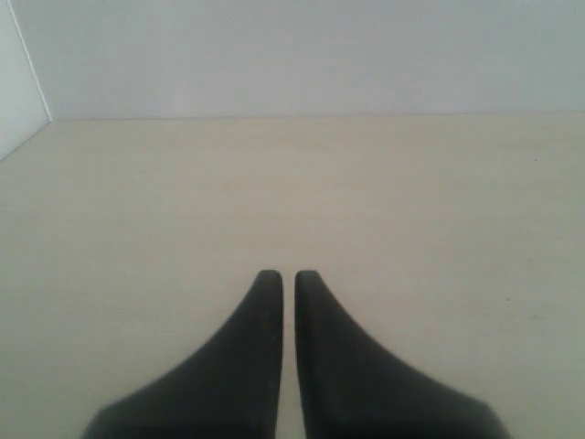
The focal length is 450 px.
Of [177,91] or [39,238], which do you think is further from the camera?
[177,91]

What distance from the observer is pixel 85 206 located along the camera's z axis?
1.567 feet

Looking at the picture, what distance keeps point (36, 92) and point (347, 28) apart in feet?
1.404

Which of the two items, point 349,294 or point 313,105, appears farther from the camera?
point 313,105

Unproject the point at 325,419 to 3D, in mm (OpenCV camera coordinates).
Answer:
(4, 26, 53)

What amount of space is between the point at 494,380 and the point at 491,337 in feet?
0.113

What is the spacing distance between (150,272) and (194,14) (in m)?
0.321

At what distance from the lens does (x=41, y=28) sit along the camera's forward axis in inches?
22.25

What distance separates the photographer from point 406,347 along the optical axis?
0.314 meters

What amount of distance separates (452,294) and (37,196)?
0.435m

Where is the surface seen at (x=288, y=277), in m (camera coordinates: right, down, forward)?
(-0.001, 0.019, 0.108)

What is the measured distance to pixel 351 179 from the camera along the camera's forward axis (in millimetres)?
495

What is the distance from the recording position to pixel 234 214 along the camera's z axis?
0.453 m

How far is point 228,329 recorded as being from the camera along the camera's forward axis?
8.2 centimetres

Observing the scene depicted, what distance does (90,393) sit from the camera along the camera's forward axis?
0.296 m

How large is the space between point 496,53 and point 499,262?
294 mm

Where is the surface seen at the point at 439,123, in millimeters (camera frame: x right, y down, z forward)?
(198, -100, 603)

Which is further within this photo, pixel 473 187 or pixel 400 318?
pixel 473 187

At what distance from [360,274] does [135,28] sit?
411 mm

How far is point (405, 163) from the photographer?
0.519 meters

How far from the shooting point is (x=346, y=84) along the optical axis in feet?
1.916
